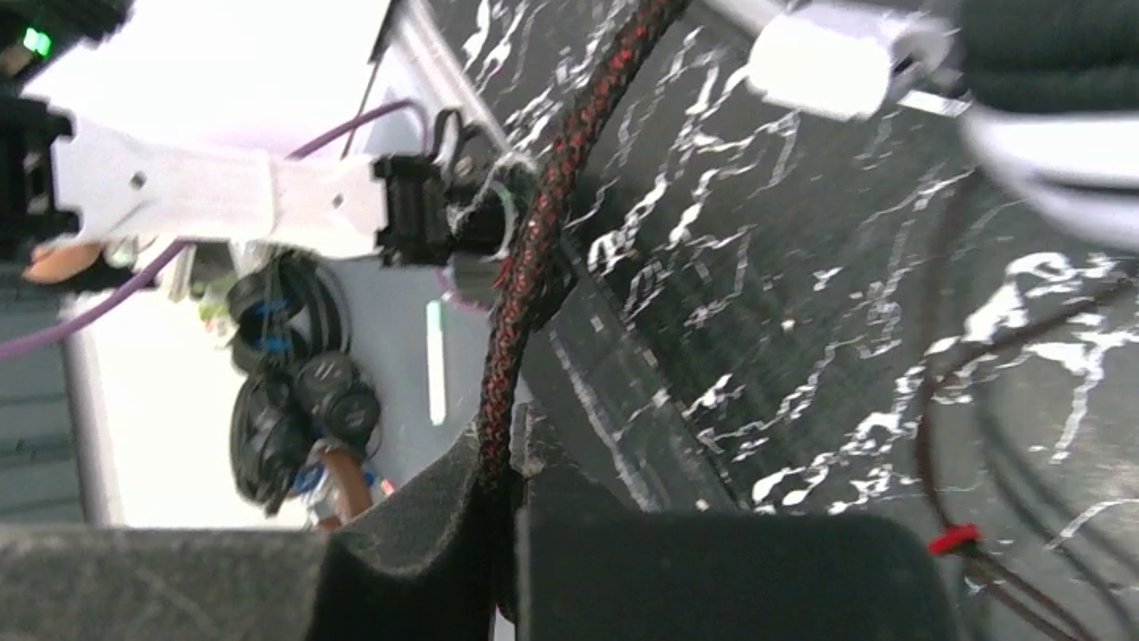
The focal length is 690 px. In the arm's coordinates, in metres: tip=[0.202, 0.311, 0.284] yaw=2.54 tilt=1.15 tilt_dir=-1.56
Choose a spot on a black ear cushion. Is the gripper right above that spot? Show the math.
Black ear cushion: pixel (1087, 27)
Where the gripper would land: (978, 359)
Offset right in the image ≈ 0.090 m
Offset up in the image ≈ 0.068 m
Image right, in the arm's axes = (cos(yaw), sin(yaw)) = (cos(2.54), sin(2.54)) = (-0.824, 0.566)
Image up, in the arm's axes = (-sin(yaw), cos(yaw)) = (-0.566, -0.824)
Move = offset right × image right + offset up × image up = 0.090 × (-0.824, 0.566) + 0.068 × (-0.566, -0.824) = (-0.113, -0.005) m
Target = tip + move = (0.202, 0.311) + (-0.113, -0.005) = (0.089, 0.306) m
Distance to move = √((-0.113)² + (-0.005)²) = 0.113 m
Lined up (within 0.02 m)? 0.113 ≥ 0.02, so no
